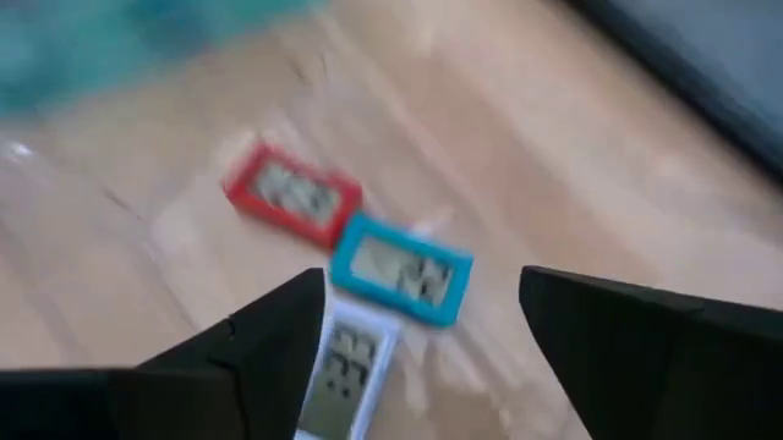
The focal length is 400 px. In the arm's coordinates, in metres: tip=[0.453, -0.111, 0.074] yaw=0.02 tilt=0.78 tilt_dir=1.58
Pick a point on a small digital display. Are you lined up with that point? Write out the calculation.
Small digital display: pixel (411, 274)
Where the gripper would land if lowered vertically: (409, 332)
Error right in the image ≈ 0.000 m
Error up in the image ≈ 0.025 m
Image right, in the arm's axes = (cos(yaw), sin(yaw)) = (cos(0.02), sin(0.02)) = (1.000, 0.020)
Image up, in the arm's axes = (-sin(yaw), cos(yaw)) = (-0.020, 1.000)
Move = error right × image right + error up × image up = 0.000 × (1.000, 0.020) + 0.025 × (-0.020, 1.000) = (-0.001, 0.025) m
New position = tip + move = (0.453, -0.111) + (-0.001, 0.025) = (0.452, -0.086) m
Length of the move = √((-0.001)² + 0.025²) = 0.025 m
Lined up (within 0.02 m)? 0.025 ≥ 0.02, so no
